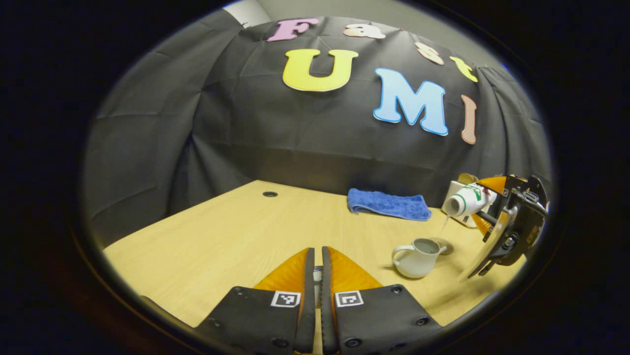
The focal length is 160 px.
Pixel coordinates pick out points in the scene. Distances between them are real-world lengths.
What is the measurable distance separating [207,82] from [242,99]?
1.150ft

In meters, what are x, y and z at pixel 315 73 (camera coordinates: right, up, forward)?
(0.000, 0.553, 0.558)

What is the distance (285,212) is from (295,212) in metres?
0.030

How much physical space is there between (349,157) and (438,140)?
462 millimetres

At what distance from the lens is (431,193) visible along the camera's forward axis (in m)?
0.597

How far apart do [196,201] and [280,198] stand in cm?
57.0

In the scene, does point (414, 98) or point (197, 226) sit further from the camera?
point (414, 98)

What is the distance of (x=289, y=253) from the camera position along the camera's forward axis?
266mm

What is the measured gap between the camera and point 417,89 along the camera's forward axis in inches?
20.11

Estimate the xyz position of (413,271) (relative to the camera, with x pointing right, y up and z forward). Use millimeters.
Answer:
(171, -181, 185)

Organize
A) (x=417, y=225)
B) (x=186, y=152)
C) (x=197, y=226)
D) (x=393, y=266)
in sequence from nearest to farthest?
(x=393, y=266) → (x=197, y=226) → (x=417, y=225) → (x=186, y=152)

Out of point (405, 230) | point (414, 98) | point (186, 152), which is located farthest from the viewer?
point (186, 152)

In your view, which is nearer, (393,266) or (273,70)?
(393,266)

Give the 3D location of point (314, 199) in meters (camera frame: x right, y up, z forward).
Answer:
(-0.004, -0.088, 0.593)

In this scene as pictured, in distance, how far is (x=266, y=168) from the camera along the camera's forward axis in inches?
27.93

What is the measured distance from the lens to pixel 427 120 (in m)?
0.529

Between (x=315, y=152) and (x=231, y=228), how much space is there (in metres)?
0.472

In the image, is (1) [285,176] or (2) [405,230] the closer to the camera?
(2) [405,230]

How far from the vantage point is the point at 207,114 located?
23.65 inches

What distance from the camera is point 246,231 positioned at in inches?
12.40

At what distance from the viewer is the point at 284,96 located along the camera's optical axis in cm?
58.8

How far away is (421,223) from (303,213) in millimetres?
418

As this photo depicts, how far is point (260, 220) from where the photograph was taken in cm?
38.0
